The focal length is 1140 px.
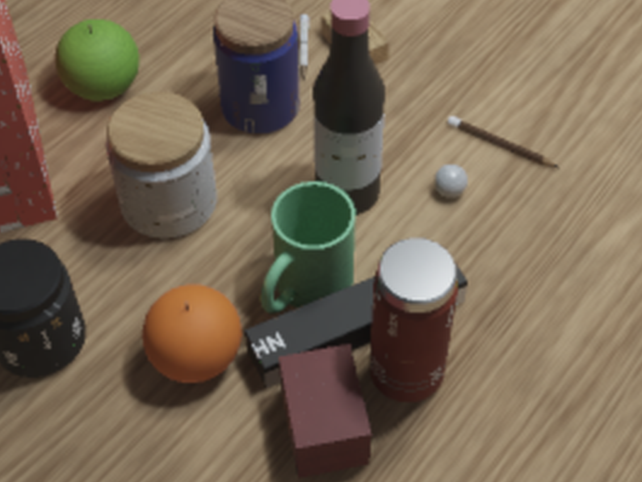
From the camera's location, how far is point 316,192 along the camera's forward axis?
94.5cm

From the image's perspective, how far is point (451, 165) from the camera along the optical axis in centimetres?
102.9

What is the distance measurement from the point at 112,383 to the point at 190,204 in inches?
6.46

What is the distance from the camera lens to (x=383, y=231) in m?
1.024

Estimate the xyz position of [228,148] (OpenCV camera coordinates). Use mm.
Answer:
(-87, -87, 1081)

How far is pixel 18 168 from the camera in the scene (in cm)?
96.7

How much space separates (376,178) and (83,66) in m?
0.293

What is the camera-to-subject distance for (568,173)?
1.061 meters

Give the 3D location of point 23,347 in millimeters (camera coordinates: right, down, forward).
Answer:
(-228, 81, 898)

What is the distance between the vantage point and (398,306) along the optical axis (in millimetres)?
812

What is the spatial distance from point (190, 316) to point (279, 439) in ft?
0.398

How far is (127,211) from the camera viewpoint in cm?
100.5

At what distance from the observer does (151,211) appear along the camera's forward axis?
3.229ft
